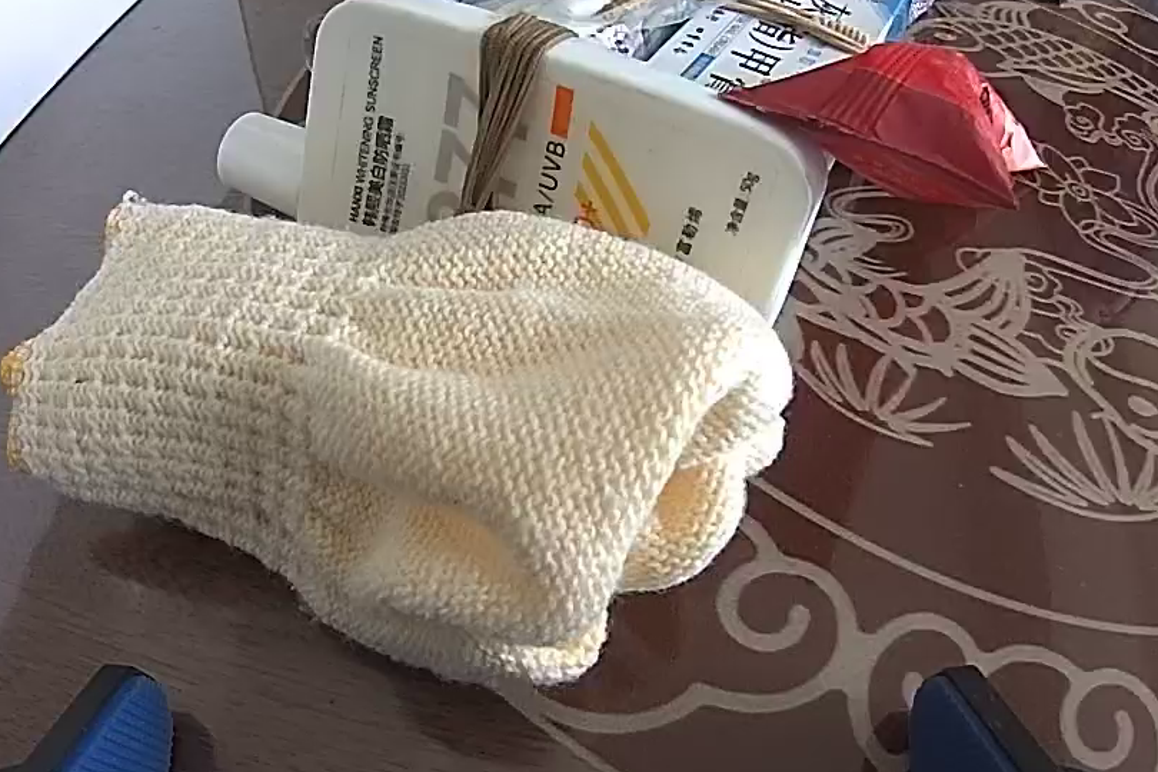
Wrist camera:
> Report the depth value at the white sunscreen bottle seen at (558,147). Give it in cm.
12.5 centimetres
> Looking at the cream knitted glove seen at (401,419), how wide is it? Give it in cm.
5.7 centimetres
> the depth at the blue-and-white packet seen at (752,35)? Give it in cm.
17.4 centimetres
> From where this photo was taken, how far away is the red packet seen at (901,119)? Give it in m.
0.114 metres
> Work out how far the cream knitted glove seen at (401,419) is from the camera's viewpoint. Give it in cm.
9.2 centimetres
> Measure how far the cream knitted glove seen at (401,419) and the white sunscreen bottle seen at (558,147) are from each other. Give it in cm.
5.5 centimetres
